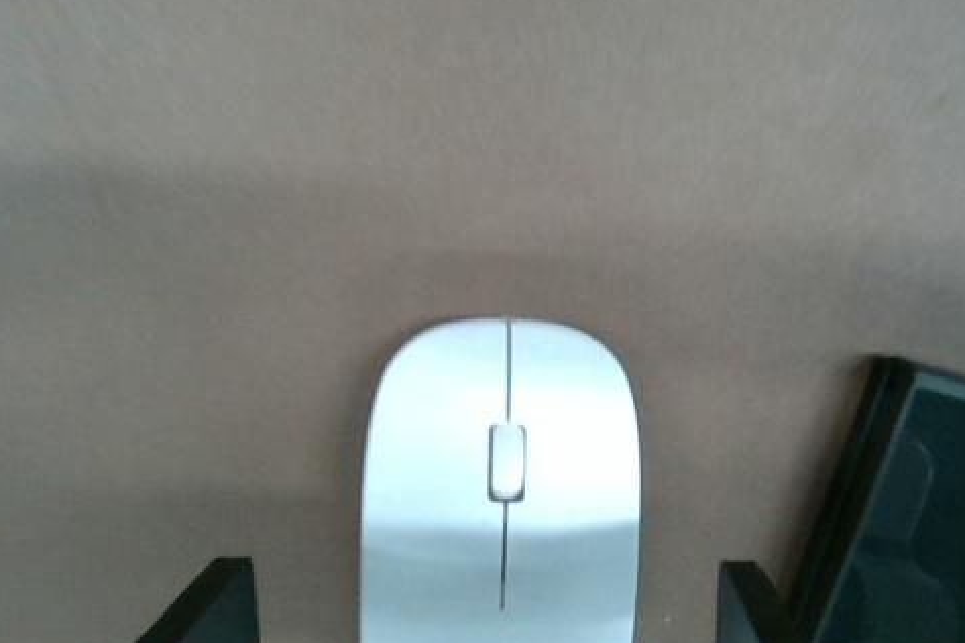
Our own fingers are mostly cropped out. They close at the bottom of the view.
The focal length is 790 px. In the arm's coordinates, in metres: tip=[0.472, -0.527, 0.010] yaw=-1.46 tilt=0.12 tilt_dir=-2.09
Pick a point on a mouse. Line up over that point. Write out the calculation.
Mouse: pixel (501, 544)
Going straight down, the gripper lands at: (488, 618)
Offset right in the picture ≈ 0.003 m
Offset up in the picture ≈ 0.021 m
Picture right, in the arm's axes = (cos(yaw), sin(yaw)) = (cos(-1.46), sin(-1.46)) = (0.111, -0.994)
Picture up, in the arm's axes = (-sin(yaw), cos(yaw)) = (0.994, 0.111)
Move = offset right * picture right + offset up * picture up = 0.003 * (0.111, -0.994) + 0.021 * (0.994, 0.111) = (0.021, -0.001) m
New position = tip + move = (0.472, -0.527) + (0.021, -0.001) = (0.493, -0.528) m
Length of the move = sqrt(0.021^2 + (-0.001)^2) = 0.021 m
Lined up before the move (within 0.02 m)? 0.021 >= 0.02, so no
